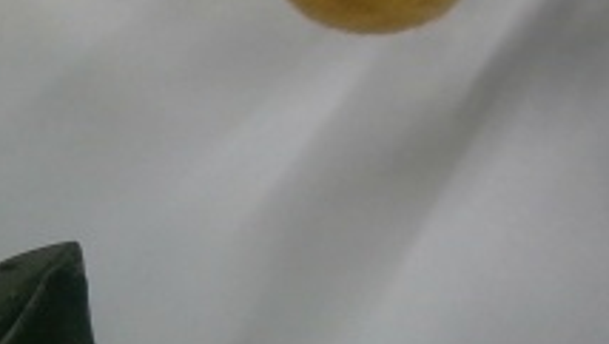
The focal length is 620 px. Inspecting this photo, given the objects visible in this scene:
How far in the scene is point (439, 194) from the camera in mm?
204

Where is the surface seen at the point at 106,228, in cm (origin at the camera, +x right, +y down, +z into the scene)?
(-5.7, 1.6, 17.7)

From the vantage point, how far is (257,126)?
0.679 feet

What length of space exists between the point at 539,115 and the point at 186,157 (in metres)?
0.132

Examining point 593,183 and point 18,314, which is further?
point 593,183

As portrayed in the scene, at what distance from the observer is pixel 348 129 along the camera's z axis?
0.213 meters

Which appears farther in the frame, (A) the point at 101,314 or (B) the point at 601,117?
(B) the point at 601,117

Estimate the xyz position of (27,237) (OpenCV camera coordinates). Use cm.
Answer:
(-7.7, 1.8, 17.2)

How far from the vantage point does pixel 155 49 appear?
0.218 m

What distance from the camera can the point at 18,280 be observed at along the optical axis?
78mm

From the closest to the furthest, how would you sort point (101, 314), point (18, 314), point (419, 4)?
point (18, 314), point (419, 4), point (101, 314)

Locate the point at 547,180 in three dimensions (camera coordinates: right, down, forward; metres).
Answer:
(0.085, 0.003, 0.215)

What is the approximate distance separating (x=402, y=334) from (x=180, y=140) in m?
0.091

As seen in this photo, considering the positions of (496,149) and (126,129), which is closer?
(126,129)

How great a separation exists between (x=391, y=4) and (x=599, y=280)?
0.387 ft

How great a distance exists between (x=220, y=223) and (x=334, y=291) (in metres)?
0.039

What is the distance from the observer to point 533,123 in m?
0.229

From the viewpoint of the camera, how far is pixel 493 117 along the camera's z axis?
0.228 m

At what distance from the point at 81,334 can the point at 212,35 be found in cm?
15.8

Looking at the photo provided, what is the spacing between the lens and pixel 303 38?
23.4cm

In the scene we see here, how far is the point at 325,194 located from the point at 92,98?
0.267ft

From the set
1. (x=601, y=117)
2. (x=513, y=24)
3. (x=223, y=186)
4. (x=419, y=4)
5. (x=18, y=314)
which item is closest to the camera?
(x=18, y=314)

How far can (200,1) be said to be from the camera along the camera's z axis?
0.772ft
